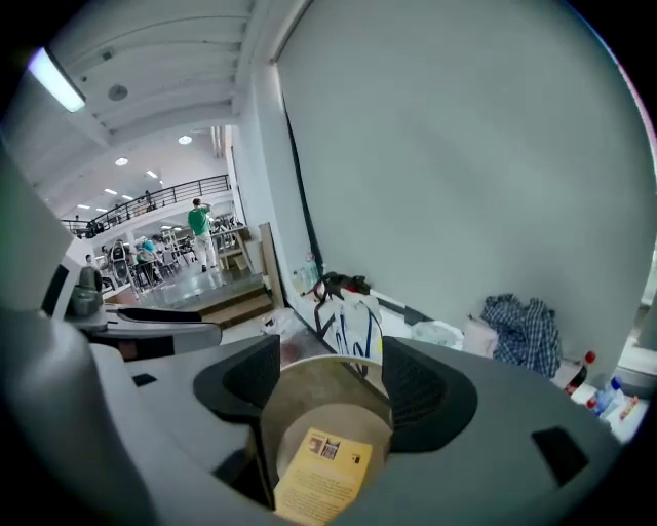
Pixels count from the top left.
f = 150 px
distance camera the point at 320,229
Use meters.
approx. 1.149m
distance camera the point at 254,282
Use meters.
approx. 2.161m
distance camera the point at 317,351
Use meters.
approx. 1.098m
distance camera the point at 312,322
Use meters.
approx. 1.143m
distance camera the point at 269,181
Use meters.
approx. 1.067m
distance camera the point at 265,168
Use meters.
approx. 1.050m
